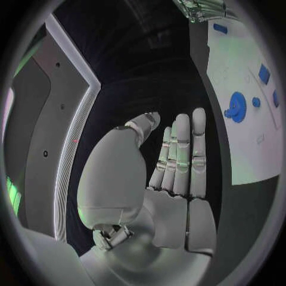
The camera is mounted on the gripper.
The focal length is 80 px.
What margin of depth does the spot at <71, 134> have over the spot at <133, 84>? Roughly is fine.
Answer: It's 23 centimeters farther away.
Checking: how far is the spot at <78, 126> from the spot at <142, 76>? Roughly is fine.
Answer: 141 centimeters
What is the distance between the camera and the spot at <78, 126>? Roughly is fine.
Answer: It's roughly 130 centimeters from the lens.
Guess how far the spot at <142, 76> is from the lens. Roughly is fine.
Answer: Looks like 92 centimeters.
